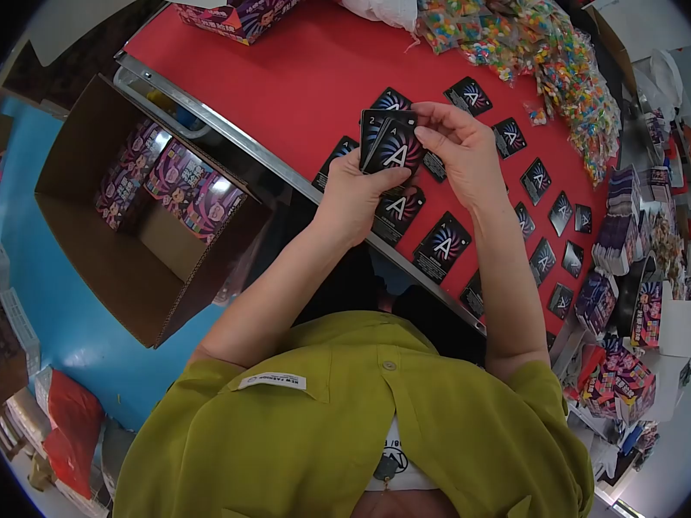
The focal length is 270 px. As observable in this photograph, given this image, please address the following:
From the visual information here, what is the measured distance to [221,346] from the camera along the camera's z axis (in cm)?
26.0

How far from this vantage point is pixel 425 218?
0.36 metres

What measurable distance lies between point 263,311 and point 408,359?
0.497 feet

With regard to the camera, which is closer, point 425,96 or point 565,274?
point 425,96

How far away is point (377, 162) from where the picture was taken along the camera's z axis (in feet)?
0.86

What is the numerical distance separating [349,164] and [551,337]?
0.53 meters

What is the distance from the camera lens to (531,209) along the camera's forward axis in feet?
1.26

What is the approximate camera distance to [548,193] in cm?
38.7

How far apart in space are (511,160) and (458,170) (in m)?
0.24

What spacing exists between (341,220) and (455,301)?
232 mm

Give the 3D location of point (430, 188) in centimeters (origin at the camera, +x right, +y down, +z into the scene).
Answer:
(11.9, -10.0, 35.2)

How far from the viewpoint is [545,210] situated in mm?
389

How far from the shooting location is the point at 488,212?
23.5 centimetres

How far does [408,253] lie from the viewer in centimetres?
35.9

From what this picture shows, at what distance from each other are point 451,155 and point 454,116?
4.3cm

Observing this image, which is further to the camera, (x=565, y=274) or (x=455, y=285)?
(x=565, y=274)

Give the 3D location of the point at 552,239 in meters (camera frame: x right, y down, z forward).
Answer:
(0.400, -0.038, 0.401)

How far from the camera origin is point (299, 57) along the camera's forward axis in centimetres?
31.3

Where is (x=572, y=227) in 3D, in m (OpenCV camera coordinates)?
(0.478, -0.068, 0.408)

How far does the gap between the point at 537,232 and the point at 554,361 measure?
0.31 m
